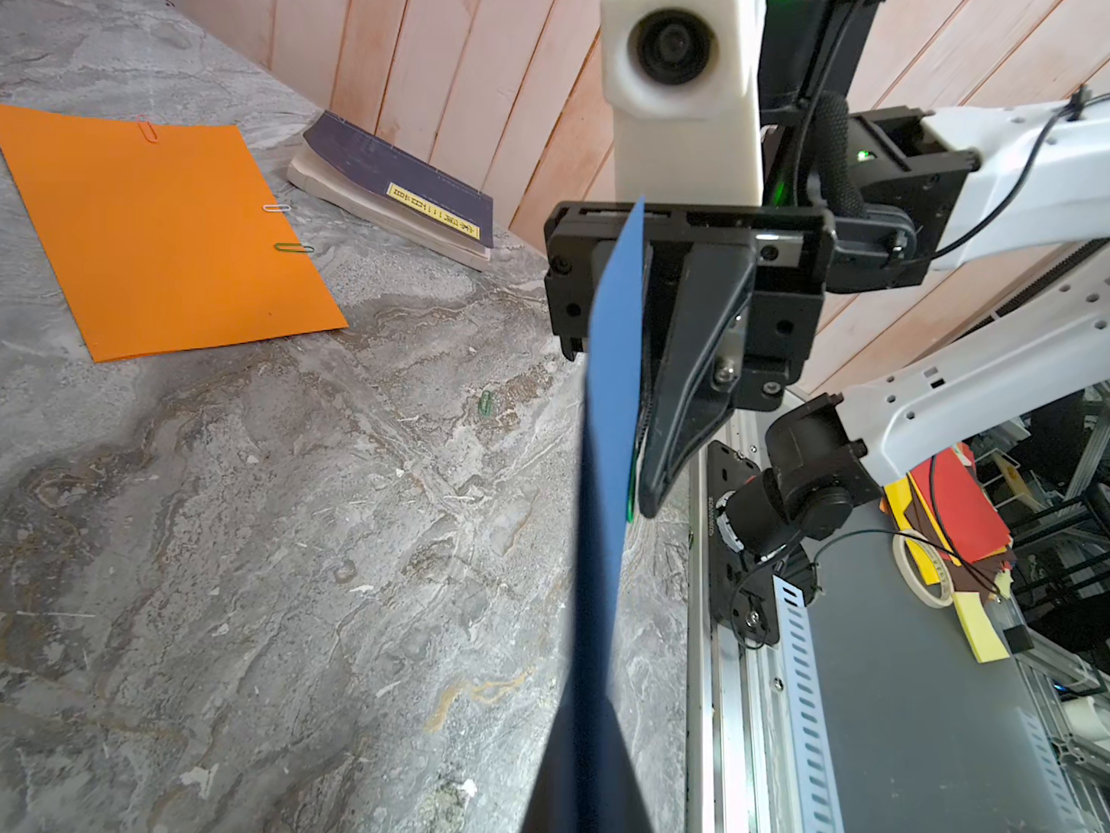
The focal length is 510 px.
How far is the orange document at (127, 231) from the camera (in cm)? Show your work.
Physical size ≈ 16.4 cm
Edges: (51, 265), (260, 173)
Size in the image = √((260 − 51)² + (265 − 173)²) = 228 px
Depth = focal length × physical size ÷ size in the image = 510 × 16.4 ÷ 228 = 36.7 cm
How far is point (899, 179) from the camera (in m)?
0.231
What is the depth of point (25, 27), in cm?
39.3
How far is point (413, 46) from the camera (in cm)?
55.1
